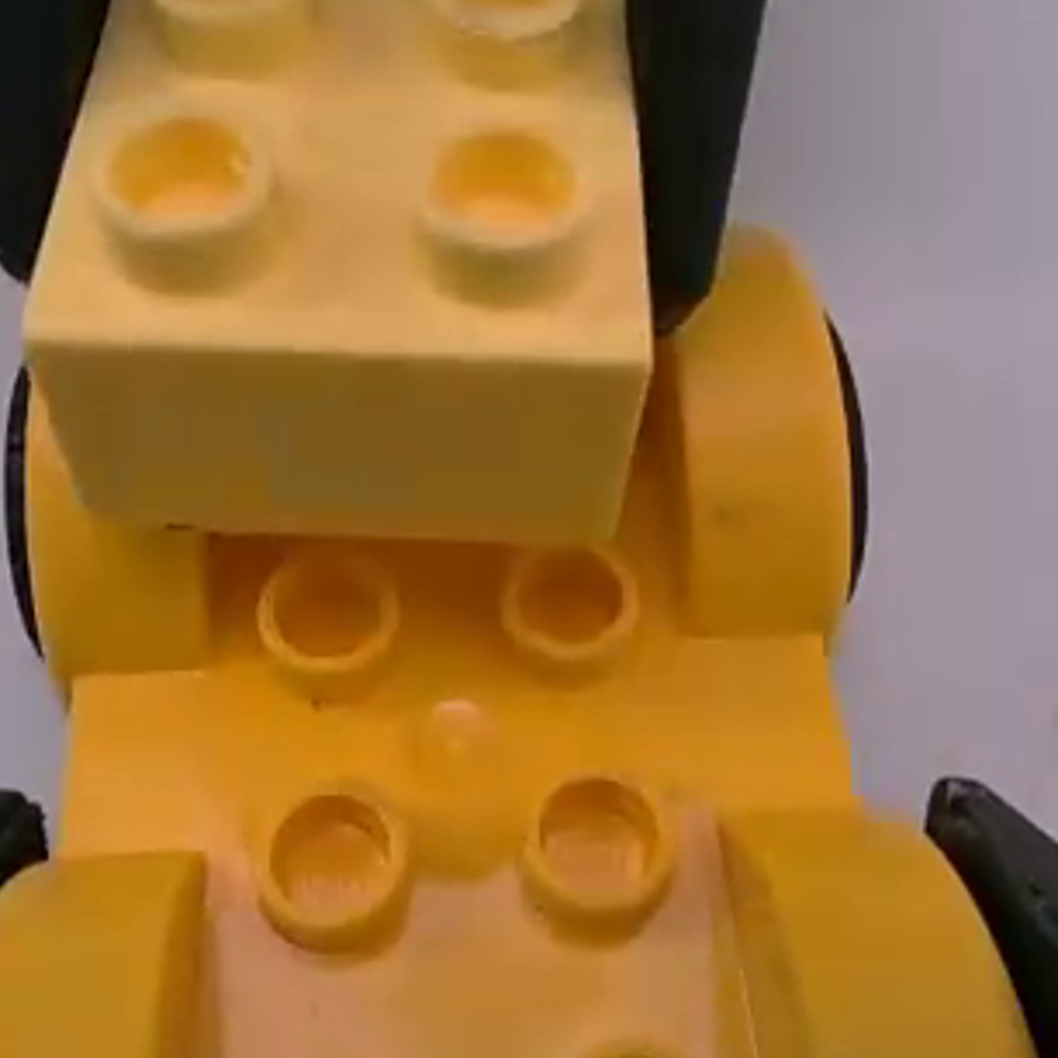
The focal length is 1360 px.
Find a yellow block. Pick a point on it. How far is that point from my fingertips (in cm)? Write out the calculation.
Where the fingertips would meet: at (477, 866), depth ≈ 9.5 cm
Yellow block: at (337, 299), depth ≈ 7.2 cm
Ahead = object depth - fingertip depth = 7.2 - 9.5 = -2.3 cm
Right of the fingertips ≈ -0.8 cm
Down from the fingertips ≈ -3.9 cm
Total distance = sqrt(ahead^2 + right^2 + down^2) = sqrt((-2.3)^2 + (-0.8)^2 + (-3.9)^2) = 4.6 cm
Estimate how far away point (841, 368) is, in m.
0.107
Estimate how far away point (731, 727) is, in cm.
9.0
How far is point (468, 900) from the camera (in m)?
0.083
